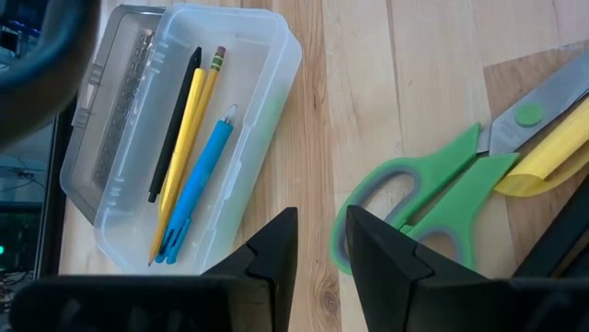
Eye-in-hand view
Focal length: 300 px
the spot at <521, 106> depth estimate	0.135 m
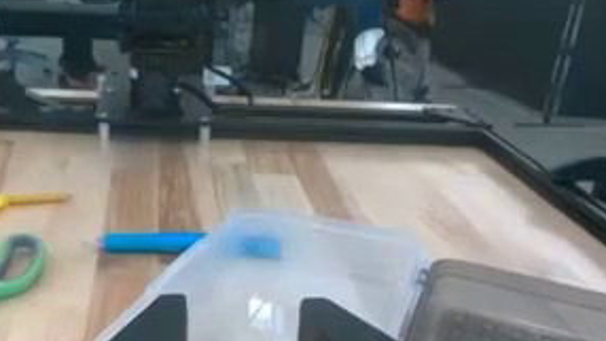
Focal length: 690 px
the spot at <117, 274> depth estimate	0.453 m
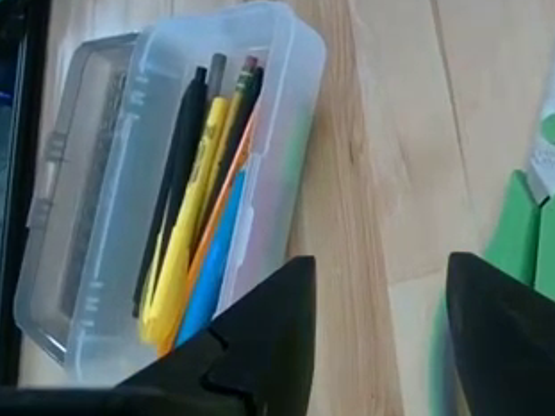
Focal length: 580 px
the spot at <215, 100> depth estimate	0.323 m
